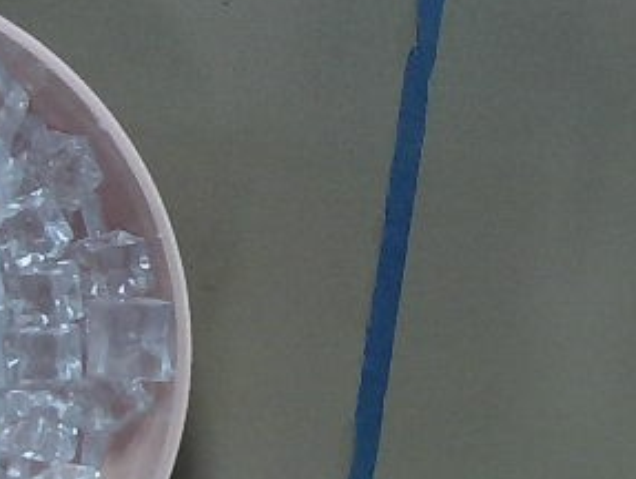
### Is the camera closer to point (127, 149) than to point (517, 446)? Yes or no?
Yes.

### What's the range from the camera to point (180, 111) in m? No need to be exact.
That's 0.37 metres.

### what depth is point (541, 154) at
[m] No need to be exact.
Its depth is about 0.36 metres.

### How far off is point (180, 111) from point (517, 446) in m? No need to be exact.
About 0.17 metres apart.

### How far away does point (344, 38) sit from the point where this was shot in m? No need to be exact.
The depth is 0.37 metres.

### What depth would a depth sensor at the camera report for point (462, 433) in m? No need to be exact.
Depth: 0.36 metres.

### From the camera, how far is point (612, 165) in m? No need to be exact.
It's roughly 0.36 metres from the lens.

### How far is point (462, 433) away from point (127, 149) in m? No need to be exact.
It's about 0.17 metres.

